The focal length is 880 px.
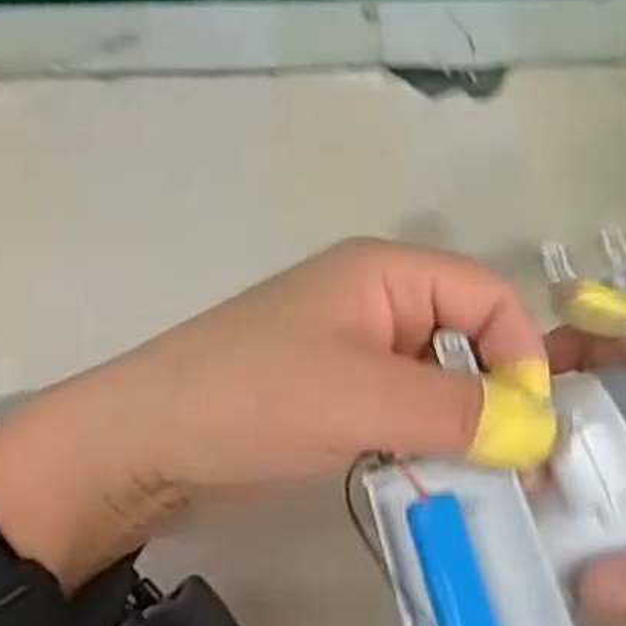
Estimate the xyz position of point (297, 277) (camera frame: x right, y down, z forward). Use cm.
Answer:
(-0.4, -1.0, 23.5)

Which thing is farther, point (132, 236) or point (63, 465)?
point (132, 236)

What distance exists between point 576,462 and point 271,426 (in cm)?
7.9

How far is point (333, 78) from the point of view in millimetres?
445

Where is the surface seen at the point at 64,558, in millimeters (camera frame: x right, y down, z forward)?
(-60, 60, 238)

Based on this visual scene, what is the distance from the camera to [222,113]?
0.44 meters

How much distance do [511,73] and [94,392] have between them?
0.29m

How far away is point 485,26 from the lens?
1.464 ft

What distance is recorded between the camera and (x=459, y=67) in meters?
0.44

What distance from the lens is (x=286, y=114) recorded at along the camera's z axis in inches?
17.33

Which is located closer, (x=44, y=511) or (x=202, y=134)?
(x=44, y=511)

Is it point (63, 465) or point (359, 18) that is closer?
point (63, 465)

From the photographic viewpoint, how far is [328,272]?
233 mm

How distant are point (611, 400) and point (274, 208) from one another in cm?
21.7

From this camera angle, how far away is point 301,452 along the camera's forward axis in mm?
221

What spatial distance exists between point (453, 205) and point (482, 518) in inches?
8.67

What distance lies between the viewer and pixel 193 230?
0.43 metres

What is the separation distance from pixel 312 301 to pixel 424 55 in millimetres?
259

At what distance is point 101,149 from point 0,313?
8.8 cm

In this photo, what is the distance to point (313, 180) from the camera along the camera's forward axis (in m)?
0.43

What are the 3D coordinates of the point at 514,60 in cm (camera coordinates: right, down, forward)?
(10.4, -13.1, 43.9)
